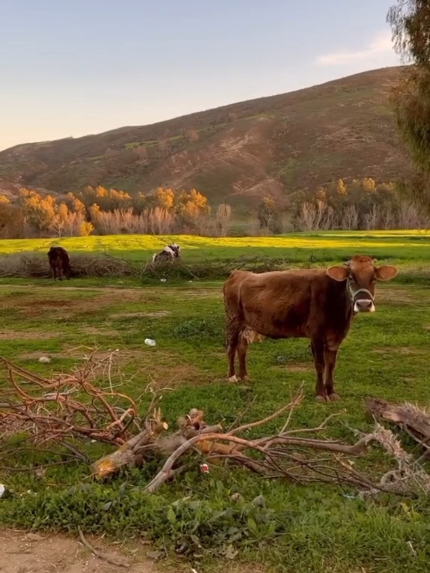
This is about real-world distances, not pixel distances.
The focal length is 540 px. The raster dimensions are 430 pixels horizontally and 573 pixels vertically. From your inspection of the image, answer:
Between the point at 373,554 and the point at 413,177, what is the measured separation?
60.3 ft

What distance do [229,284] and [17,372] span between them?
12.9 feet

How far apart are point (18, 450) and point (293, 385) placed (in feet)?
13.7

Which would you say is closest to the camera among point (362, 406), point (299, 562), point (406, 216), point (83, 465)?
point (299, 562)

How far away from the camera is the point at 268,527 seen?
3.54 m

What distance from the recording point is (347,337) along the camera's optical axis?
37.4 ft

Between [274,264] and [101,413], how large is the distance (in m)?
17.1

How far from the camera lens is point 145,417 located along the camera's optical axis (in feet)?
16.3

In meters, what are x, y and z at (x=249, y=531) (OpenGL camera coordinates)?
(0.23, -1.61, -3.51)

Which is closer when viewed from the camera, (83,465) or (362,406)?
(83,465)

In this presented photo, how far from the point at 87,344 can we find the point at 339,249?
25.1m

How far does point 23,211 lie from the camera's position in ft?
220

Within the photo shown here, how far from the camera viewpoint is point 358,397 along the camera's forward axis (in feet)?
24.0

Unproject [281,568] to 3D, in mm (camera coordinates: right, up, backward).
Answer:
(401, -1704, -3234)

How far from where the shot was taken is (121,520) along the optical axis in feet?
12.2

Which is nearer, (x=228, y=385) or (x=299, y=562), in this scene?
(x=299, y=562)

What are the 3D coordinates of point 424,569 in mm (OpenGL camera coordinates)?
(1238, -1669, -3162)

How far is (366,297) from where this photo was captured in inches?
262

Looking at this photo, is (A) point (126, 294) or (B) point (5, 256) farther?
(B) point (5, 256)

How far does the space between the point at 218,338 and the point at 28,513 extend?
759 centimetres

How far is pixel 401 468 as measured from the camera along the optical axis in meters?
4.32

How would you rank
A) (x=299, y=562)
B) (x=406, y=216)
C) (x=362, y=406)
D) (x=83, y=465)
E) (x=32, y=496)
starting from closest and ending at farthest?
(x=299, y=562) < (x=32, y=496) < (x=83, y=465) < (x=362, y=406) < (x=406, y=216)

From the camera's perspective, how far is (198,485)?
438cm
